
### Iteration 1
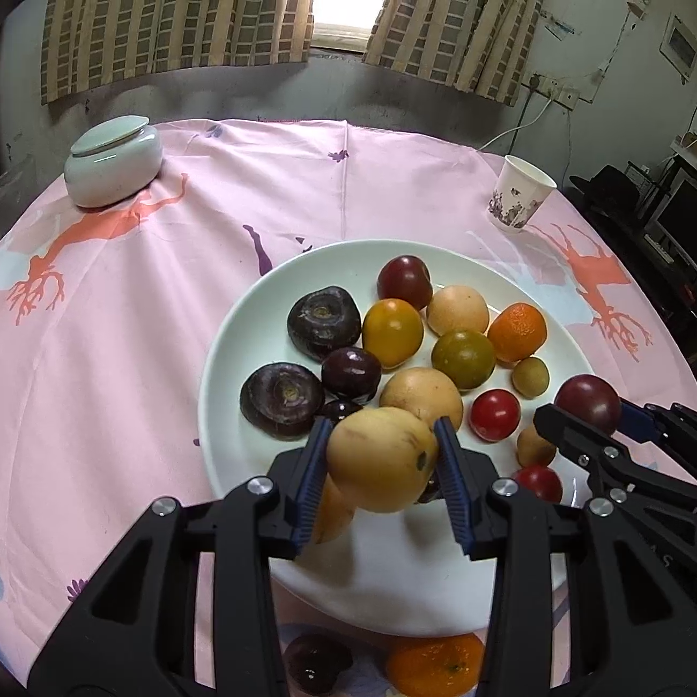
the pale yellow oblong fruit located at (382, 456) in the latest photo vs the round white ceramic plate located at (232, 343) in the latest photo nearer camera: the pale yellow oblong fruit

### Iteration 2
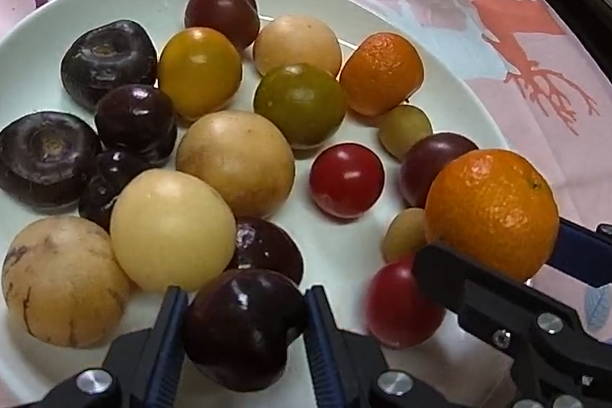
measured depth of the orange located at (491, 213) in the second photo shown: 0.11 m
